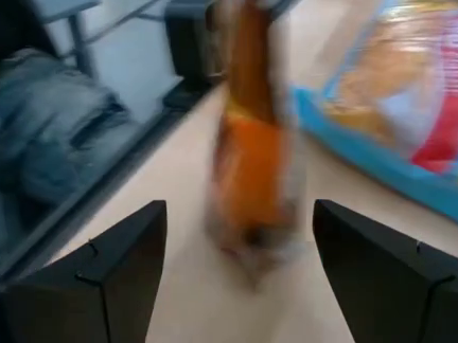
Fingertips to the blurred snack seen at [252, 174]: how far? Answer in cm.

3.1 centimeters

